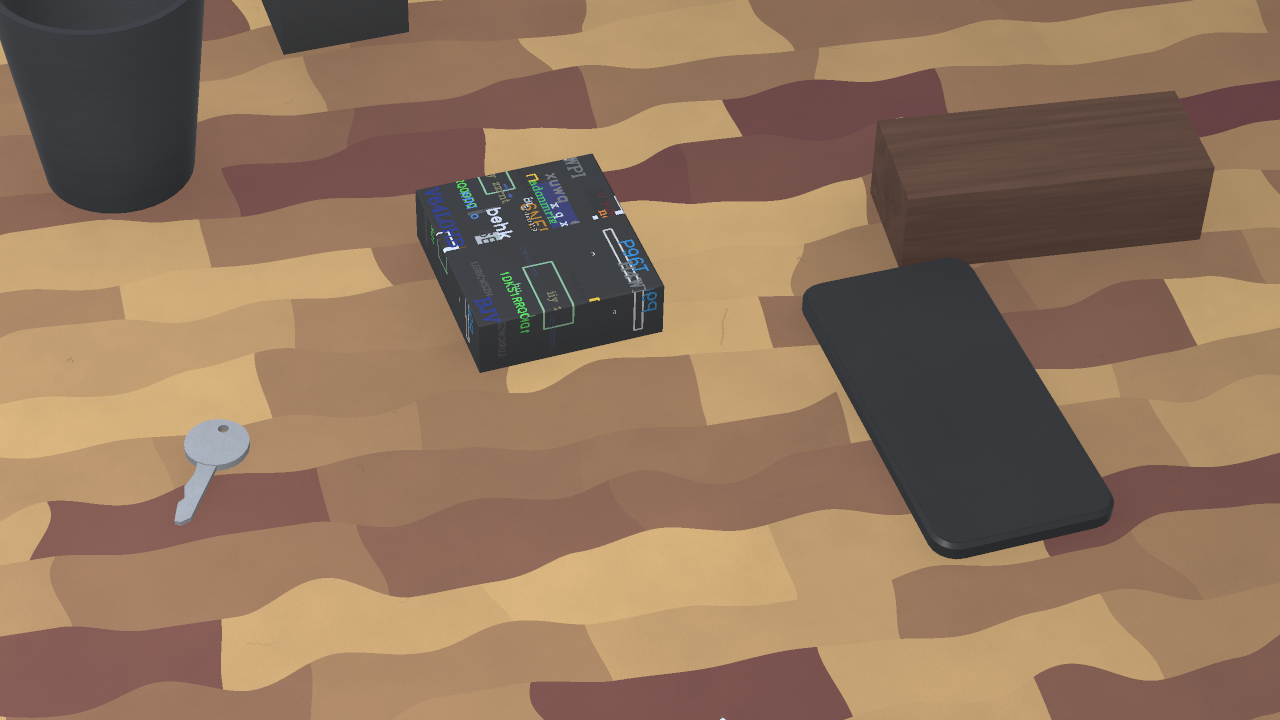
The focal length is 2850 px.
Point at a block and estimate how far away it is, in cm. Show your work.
Position in the image: (1040, 179)
Opposite edges: (872, 197), (1212, 163)
Size in pixels = √((1212 - 872)² + (197 - 163)²) = 342 px
Physical size ≈ 13.5 cm
Distance = focal length · physical size / size in pixels = 2850 · 13.5 / 342 = 112.5 cm
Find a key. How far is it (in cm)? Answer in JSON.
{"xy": [210, 459], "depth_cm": 104.1}
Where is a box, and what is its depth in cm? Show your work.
Position in the image: (538, 262)
Opposite edges: (439, 283), (638, 238)
Size in pixels = √((638 - 439)² + (283 - 238)²) = 204 px
Physical size ≈ 7.9 cm
Distance = focal length · physical size / size in pixels = 2850 · 7.9 / 204 = 110.4 cm
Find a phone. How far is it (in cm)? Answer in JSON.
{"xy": [956, 409], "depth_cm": 106.1}
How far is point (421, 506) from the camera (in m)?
1.030
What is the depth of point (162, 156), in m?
1.131
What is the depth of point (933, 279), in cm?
111.4
